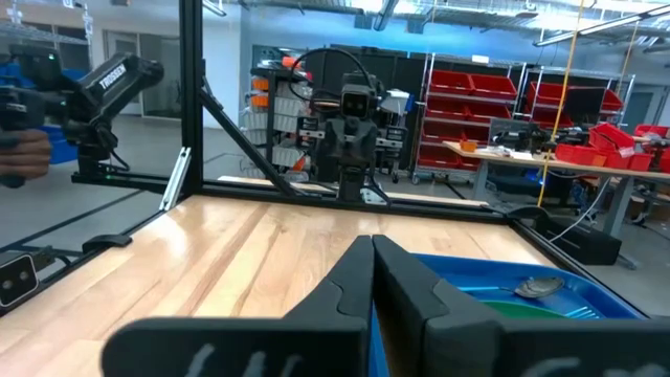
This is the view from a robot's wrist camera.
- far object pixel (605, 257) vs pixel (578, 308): Pixel (605, 257).
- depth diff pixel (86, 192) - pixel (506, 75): -101cm.
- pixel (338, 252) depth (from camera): 56cm.
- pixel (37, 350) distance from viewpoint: 31cm.
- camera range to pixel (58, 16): 396cm.
